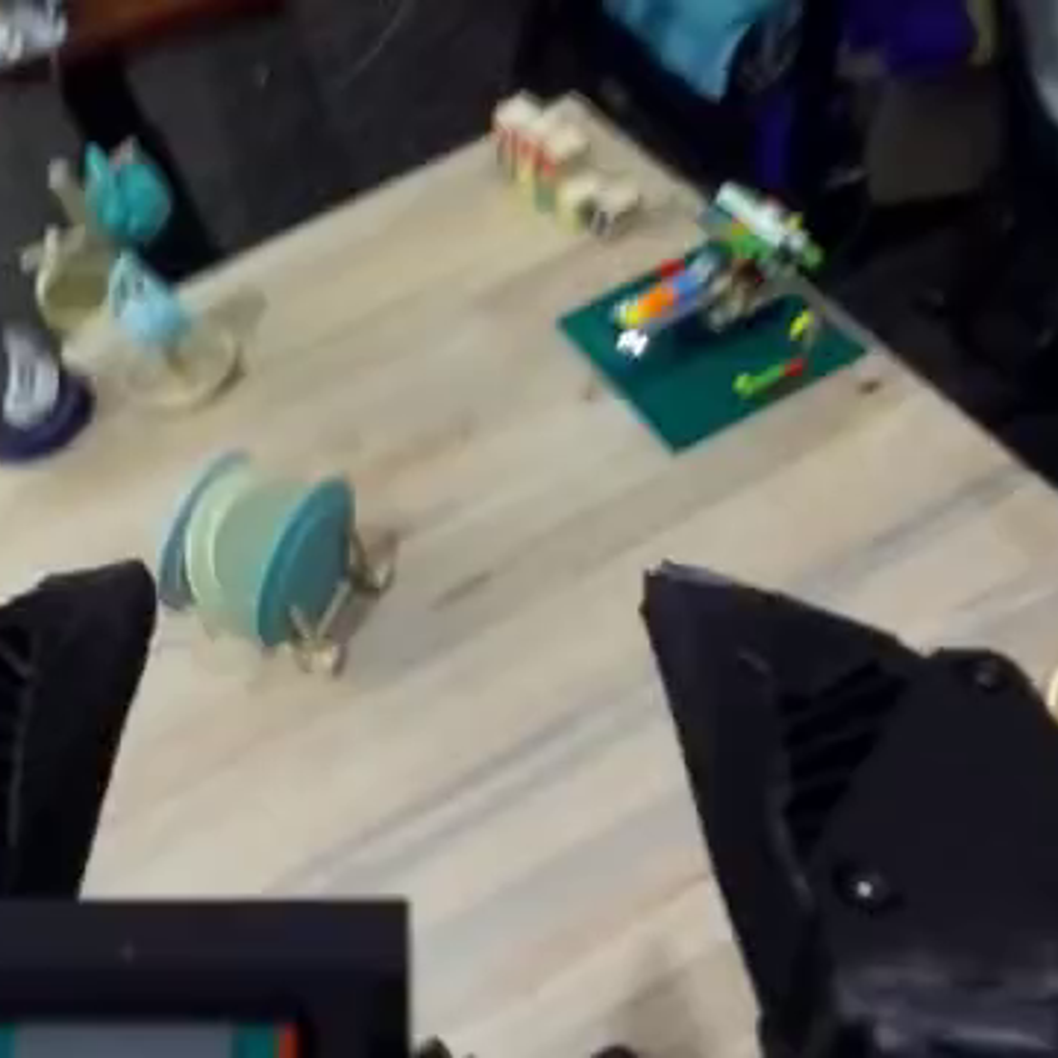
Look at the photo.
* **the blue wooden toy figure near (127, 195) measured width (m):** 0.074
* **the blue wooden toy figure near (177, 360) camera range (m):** 0.869
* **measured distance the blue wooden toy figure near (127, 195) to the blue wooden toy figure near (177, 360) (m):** 0.154
